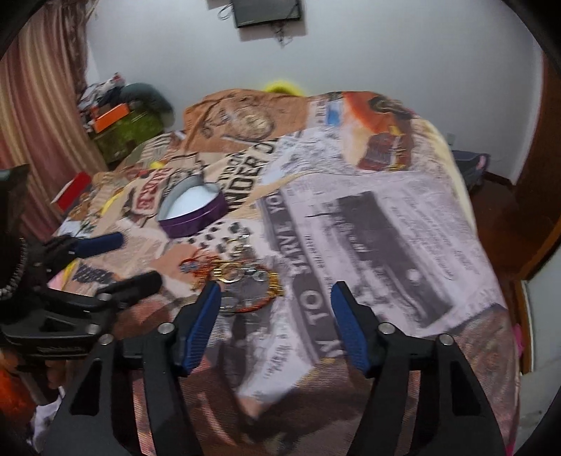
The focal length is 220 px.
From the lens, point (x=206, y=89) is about 126.7cm away.
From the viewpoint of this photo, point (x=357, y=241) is 20.8cm away.
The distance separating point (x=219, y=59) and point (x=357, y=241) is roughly 151.3cm.
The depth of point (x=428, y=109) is 97.3cm.
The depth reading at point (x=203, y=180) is 31.5cm.
